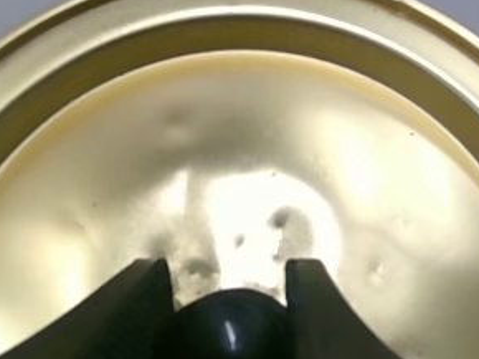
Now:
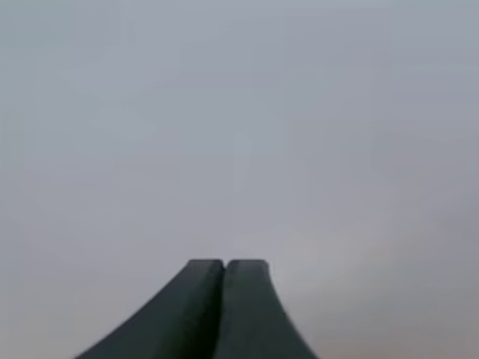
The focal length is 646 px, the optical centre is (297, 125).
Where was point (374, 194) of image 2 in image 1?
hidden
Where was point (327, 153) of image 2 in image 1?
hidden
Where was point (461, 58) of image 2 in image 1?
hidden
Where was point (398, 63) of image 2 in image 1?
hidden
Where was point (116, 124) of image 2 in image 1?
out of view
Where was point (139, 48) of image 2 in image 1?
out of view
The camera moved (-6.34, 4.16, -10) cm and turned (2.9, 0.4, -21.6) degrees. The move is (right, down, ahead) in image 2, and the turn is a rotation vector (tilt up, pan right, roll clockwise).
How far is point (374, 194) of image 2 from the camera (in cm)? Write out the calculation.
In image 1: hidden, so can't triangulate
Depth by eye ≈ 42.3 cm
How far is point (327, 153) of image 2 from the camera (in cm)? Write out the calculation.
In image 1: hidden, so can't triangulate
Depth by eye ≈ 39.4 cm
